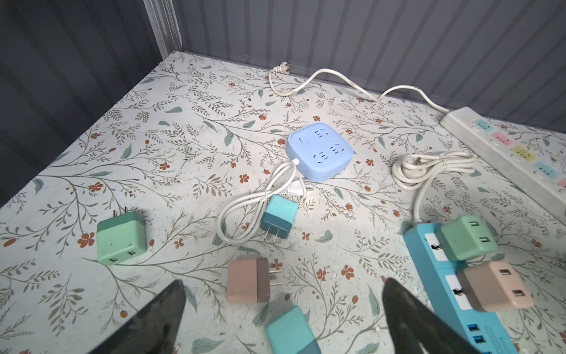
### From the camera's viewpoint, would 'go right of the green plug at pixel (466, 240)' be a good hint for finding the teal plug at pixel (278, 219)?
No.

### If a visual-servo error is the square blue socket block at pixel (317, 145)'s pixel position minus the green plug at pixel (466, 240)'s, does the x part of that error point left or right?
Left.

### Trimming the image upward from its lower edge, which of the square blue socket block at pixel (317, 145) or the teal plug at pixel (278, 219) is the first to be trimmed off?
The teal plug.

